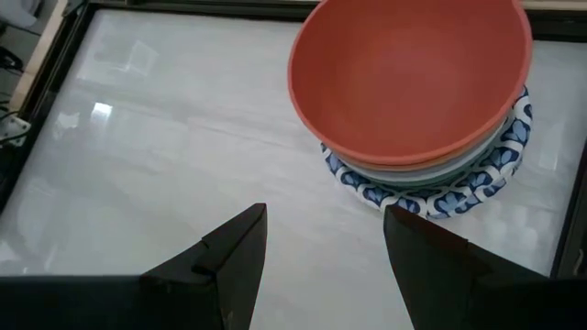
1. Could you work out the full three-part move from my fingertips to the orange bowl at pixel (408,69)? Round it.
3 in to the right, 2 in up, 6 in forward
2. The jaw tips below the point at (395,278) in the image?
no
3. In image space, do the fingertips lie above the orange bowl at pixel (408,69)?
no
